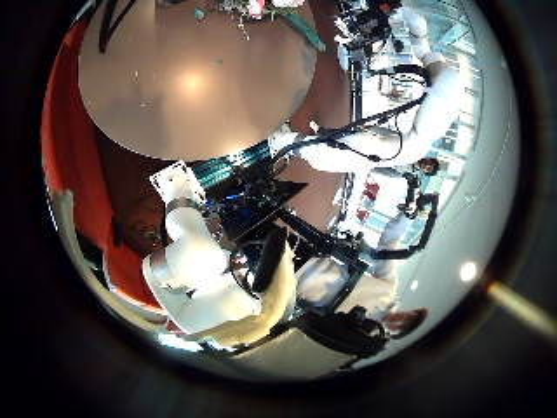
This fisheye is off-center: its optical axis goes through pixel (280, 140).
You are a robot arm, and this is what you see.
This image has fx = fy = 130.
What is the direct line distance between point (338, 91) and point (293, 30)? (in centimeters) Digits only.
227.5

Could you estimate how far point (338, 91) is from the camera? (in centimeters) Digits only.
235.4

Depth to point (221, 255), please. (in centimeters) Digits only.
16.6

